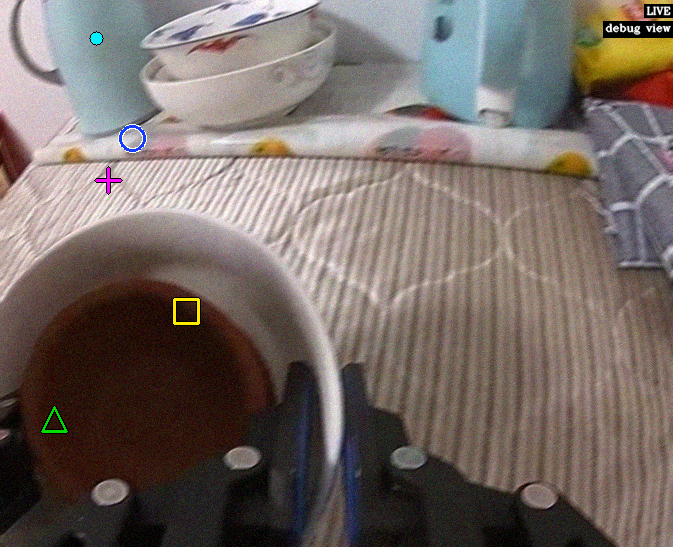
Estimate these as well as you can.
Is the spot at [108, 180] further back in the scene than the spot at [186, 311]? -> yes
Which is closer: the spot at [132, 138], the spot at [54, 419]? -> the spot at [54, 419]
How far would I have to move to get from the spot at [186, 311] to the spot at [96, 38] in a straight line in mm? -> 410 millimeters
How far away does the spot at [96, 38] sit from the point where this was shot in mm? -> 350 millimeters
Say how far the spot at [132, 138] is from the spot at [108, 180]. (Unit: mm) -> 50 millimeters
